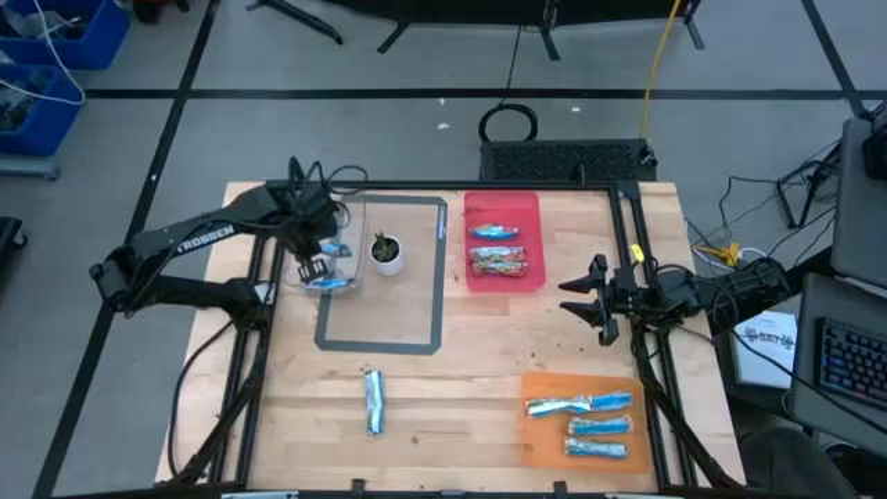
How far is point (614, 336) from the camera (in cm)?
79.0
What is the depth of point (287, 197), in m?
0.800
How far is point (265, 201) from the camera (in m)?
0.743
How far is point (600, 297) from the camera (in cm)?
85.9
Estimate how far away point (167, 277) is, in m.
0.771
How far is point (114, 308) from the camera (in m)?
0.682
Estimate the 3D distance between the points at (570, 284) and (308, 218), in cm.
51.9
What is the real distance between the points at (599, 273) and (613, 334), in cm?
13.4
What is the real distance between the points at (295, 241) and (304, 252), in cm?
5.4
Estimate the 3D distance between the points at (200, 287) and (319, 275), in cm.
21.7
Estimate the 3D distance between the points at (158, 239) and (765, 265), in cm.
110.2
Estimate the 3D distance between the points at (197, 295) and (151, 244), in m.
0.172
